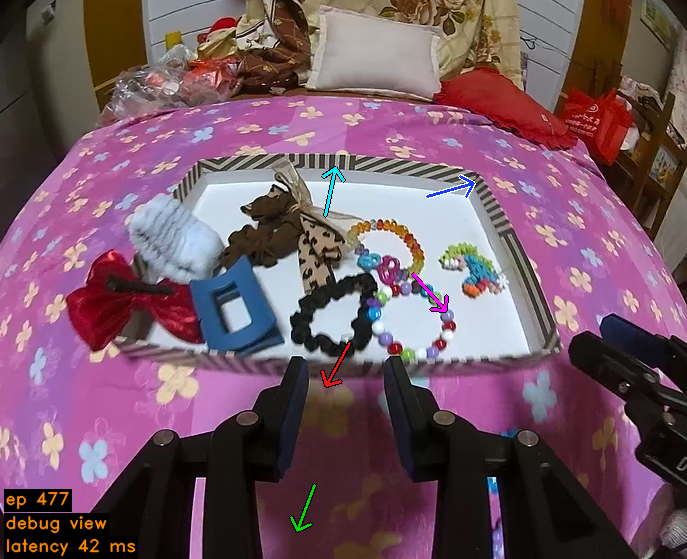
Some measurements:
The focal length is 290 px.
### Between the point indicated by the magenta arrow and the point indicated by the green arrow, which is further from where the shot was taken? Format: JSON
{"estimate": "point indicated by the magenta arrow"}

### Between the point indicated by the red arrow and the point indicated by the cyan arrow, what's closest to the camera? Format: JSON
{"estimate": "point indicated by the red arrow"}

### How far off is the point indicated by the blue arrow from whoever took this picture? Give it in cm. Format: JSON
{"estimate_cm": 30.1}

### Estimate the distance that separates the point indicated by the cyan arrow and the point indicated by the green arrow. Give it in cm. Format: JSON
{"estimate_cm": 32.4}

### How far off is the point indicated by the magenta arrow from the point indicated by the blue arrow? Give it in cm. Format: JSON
{"estimate_cm": 18.4}

